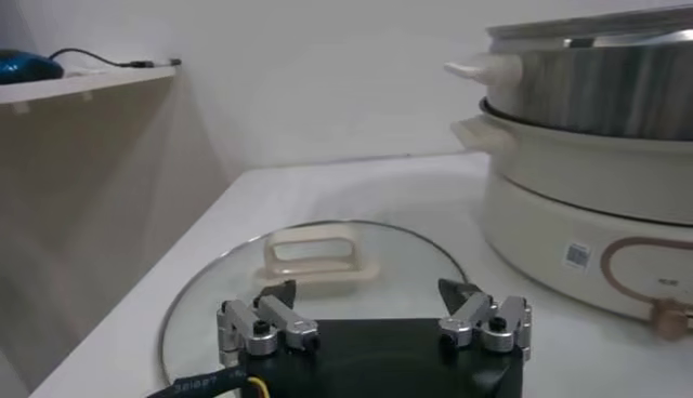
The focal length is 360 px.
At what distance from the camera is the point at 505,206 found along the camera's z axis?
1.096 feet

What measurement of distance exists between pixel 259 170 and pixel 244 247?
11.76 inches

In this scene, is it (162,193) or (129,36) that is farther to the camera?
(162,193)

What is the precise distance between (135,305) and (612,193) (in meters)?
0.42

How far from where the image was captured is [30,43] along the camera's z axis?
640mm

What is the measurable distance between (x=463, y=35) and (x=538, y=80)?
394 mm

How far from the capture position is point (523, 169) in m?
0.30

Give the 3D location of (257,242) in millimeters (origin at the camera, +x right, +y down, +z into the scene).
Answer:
(-114, 50, 439)

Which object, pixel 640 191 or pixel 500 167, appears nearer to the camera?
pixel 640 191

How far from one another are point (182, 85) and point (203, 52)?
7.4 cm

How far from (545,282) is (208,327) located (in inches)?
11.75

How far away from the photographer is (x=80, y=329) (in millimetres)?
897

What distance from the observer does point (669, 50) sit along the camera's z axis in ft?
0.64

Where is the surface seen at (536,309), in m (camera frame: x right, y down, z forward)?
(0.158, 0.091, 0.299)

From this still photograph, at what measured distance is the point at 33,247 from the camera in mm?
800

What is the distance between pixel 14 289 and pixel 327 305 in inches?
37.49

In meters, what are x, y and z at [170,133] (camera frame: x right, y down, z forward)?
(-0.350, -0.134, 0.691)

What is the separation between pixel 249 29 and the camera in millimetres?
613

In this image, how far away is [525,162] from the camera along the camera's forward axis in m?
0.29

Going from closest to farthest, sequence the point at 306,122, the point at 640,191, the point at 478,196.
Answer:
the point at 640,191, the point at 478,196, the point at 306,122

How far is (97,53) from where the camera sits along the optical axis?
2.109 feet

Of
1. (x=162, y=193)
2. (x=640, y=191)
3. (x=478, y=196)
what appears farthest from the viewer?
(x=162, y=193)

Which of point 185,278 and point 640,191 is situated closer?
point 640,191
